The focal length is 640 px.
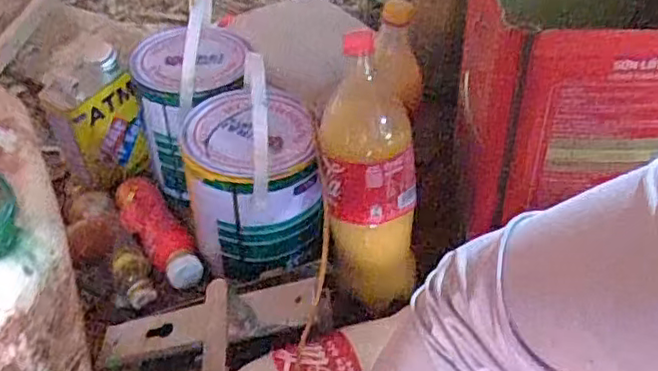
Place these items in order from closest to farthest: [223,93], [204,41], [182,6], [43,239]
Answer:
[43,239] → [223,93] → [204,41] → [182,6]

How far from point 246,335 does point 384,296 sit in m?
0.16

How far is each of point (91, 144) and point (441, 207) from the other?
1.474 feet

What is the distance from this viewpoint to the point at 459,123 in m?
0.65

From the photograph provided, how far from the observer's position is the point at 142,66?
768mm

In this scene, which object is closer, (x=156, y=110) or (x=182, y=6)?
(x=156, y=110)

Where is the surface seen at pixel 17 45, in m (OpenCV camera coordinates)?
(-0.529, -0.238, 1.062)

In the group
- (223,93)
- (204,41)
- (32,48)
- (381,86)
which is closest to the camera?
(381,86)

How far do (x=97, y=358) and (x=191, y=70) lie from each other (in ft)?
1.10

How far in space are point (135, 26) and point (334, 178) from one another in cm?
74.0

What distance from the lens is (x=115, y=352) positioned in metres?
0.65

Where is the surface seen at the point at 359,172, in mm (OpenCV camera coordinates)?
(29, -13, 617)

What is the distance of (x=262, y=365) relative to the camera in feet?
1.90

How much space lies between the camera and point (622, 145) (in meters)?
0.57

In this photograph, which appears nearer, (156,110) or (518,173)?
(518,173)

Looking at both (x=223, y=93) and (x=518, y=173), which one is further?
(x=223, y=93)

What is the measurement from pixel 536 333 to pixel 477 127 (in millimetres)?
417

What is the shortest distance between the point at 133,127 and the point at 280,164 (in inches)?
11.20

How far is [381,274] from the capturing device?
67.7 cm

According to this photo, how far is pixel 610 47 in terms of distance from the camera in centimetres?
51.2

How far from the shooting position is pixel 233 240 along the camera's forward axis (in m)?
0.69

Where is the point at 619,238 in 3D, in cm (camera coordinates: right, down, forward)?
(11.0, 2.0, 24.7)

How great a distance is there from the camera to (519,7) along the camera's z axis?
0.75 m
